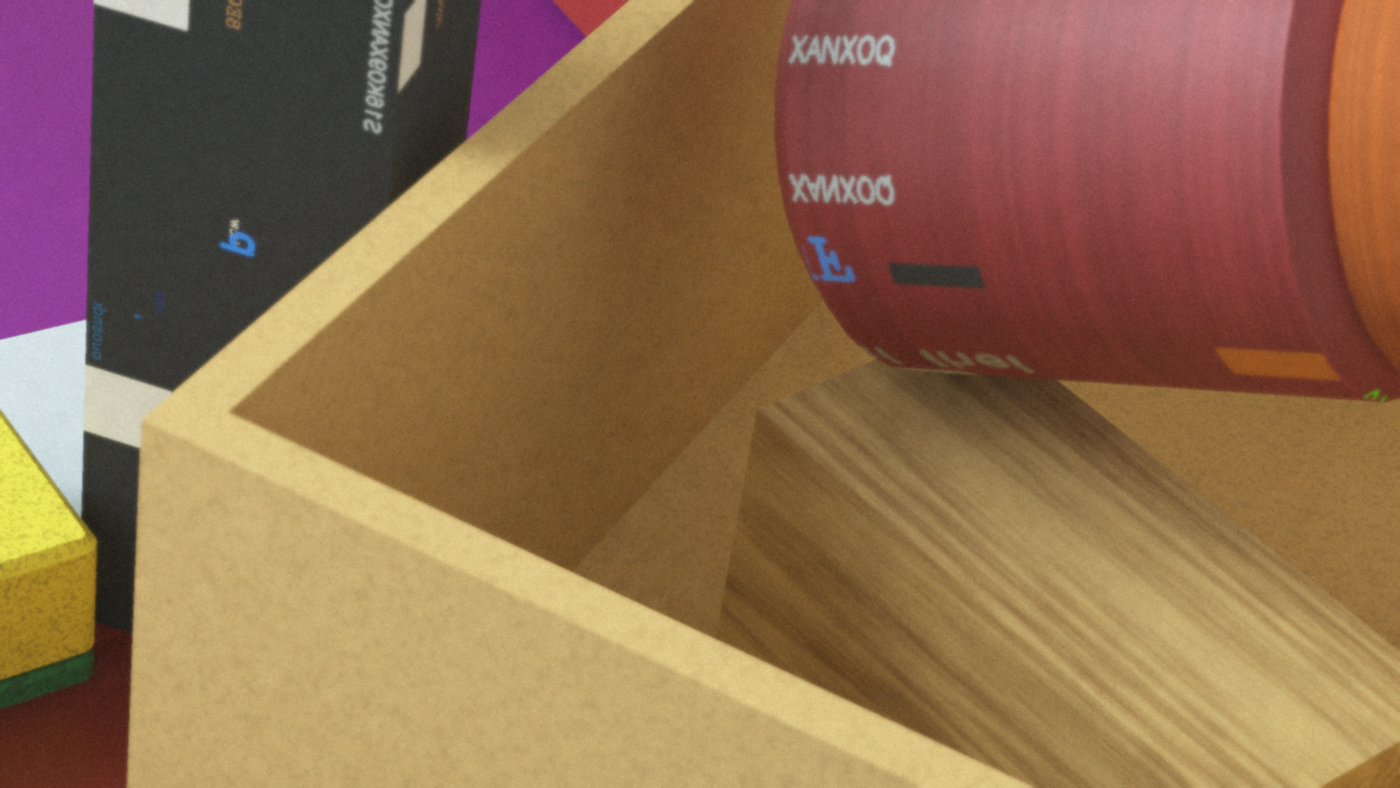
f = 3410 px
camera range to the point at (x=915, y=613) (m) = 0.546
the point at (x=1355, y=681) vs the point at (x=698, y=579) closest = point at (x=1355, y=681)
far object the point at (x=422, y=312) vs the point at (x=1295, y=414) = point at (x=1295, y=414)
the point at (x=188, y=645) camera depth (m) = 0.486
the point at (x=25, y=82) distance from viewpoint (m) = 2.264
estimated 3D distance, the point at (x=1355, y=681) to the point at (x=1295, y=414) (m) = 0.174
